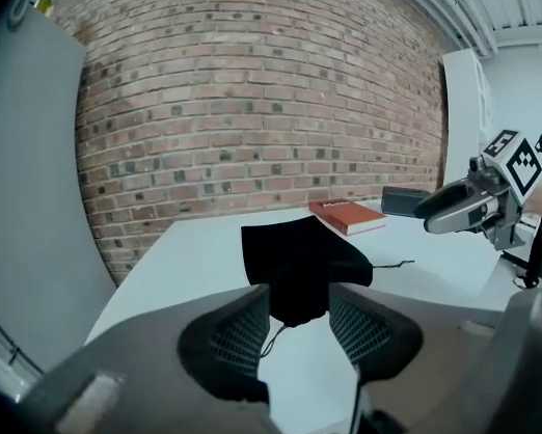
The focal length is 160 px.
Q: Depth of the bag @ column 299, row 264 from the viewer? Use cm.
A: 30.1 cm or so.
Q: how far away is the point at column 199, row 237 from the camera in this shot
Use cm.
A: I'd estimate 45.1 cm.
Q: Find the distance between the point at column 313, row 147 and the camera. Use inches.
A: Roughly 23.0 in from the viewpoint.
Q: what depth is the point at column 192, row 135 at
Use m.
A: The depth is 0.491 m.
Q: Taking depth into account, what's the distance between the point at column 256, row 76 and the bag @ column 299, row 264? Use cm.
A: I get 63.0 cm.
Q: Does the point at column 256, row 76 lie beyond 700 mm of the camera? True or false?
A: False
